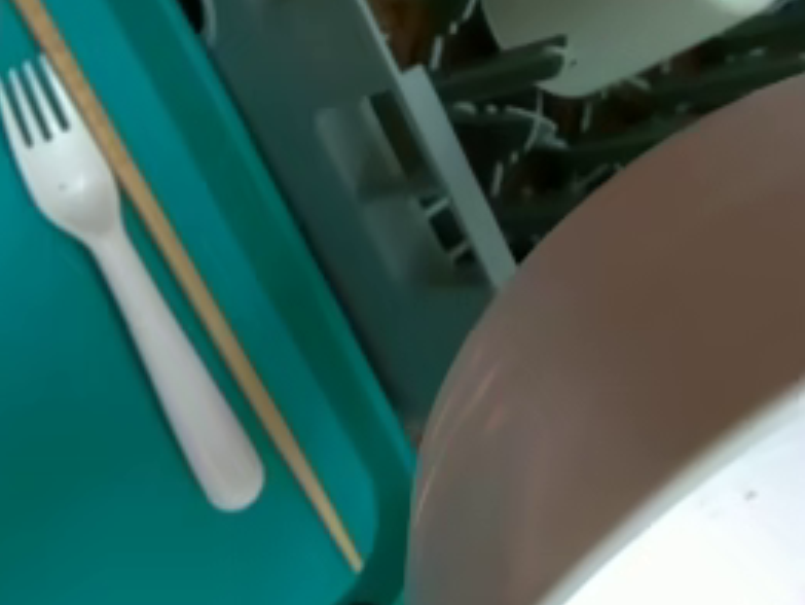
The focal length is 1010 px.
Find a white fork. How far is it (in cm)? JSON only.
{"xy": [66, 168], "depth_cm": 31.1}
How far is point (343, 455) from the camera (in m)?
0.372
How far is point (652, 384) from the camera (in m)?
0.072
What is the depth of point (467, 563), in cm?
7.8
